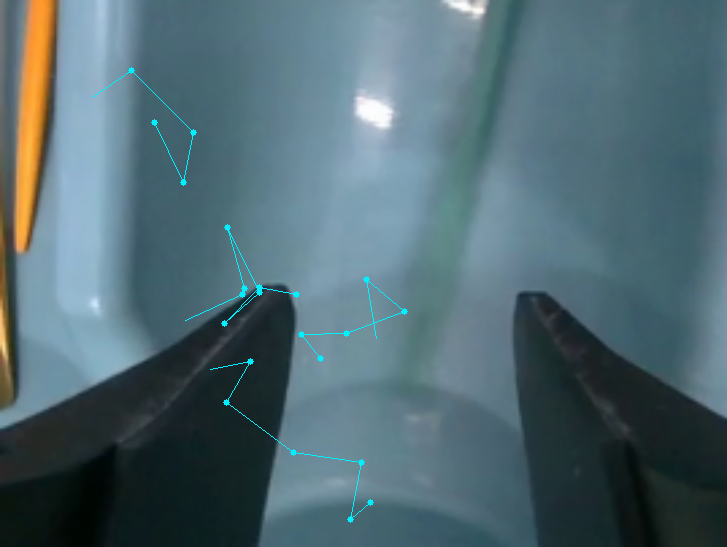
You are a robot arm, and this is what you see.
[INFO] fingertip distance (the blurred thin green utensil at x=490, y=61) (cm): 7
